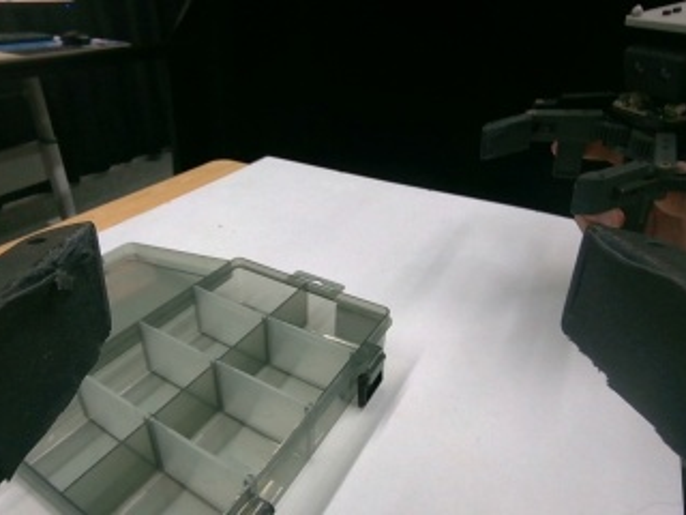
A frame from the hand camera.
> Which of the surface at column 204, row 33 or the surface at column 339, row 116 is the shorter distance from the camera?
[a] the surface at column 204, row 33
[b] the surface at column 339, row 116
b
> nearer the camera? the surface at column 103, row 78 or the surface at column 502, row 479
[a] the surface at column 502, row 479
[b] the surface at column 103, row 78
a
> Need depth of the surface at column 453, row 443 from the camera.
[a] 0.270 meters
[b] 0.134 meters
[c] 0.066 meters
[d] 0.033 meters
a
> Is the surface at column 226, row 368 less than 0.1 meters out from the lens?
[a] No
[b] Yes
a
> distance from camera to the surface at column 680, row 91?
[a] 0.597 meters
[b] 0.292 meters
b
